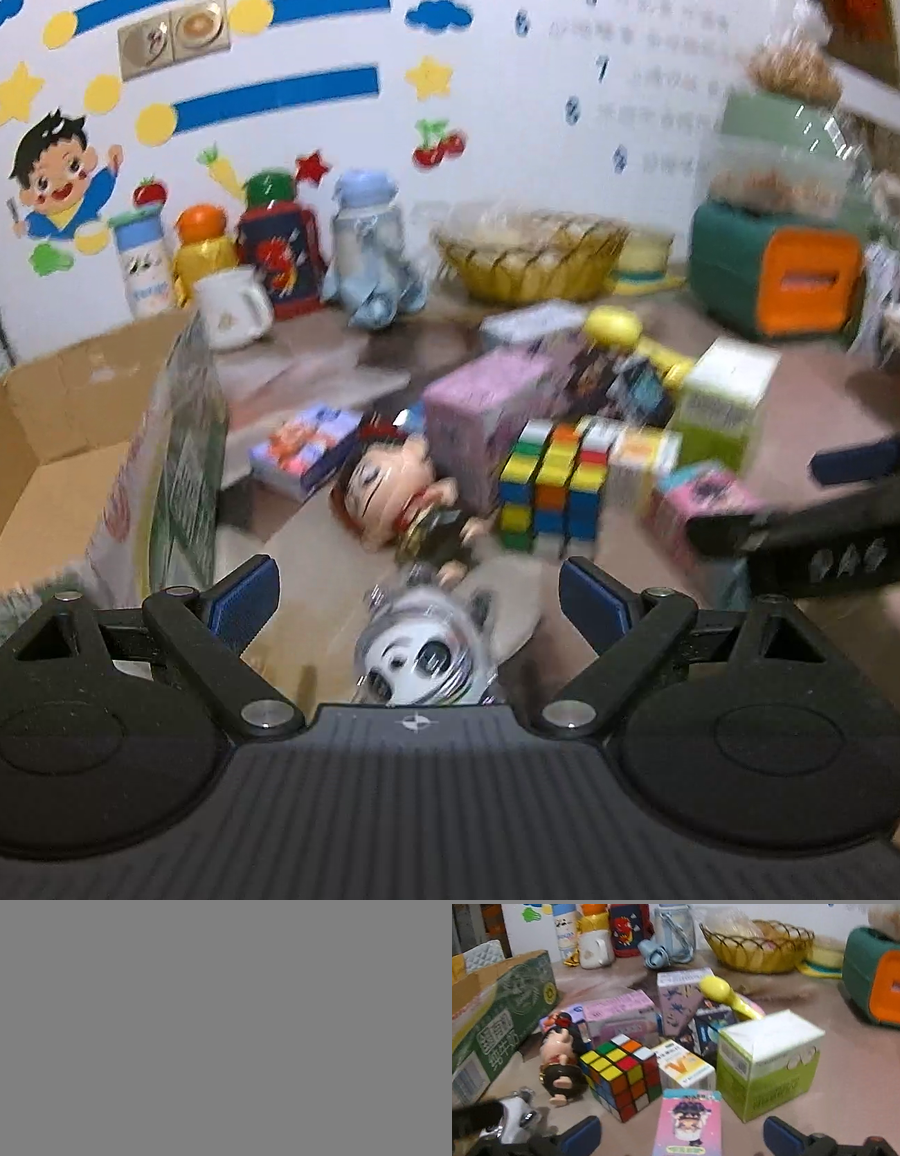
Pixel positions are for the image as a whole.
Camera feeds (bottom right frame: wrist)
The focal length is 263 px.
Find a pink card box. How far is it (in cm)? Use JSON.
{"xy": [686, 1140], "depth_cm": 17.0}
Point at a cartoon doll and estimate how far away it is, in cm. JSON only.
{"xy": [561, 1057], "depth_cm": 23.9}
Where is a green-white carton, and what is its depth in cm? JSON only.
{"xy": [767, 1064], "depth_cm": 19.1}
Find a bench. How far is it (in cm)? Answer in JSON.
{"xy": [861, 1092], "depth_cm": 23.7}
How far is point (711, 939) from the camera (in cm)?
48.9
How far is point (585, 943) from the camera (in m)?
0.557
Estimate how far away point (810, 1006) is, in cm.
39.4
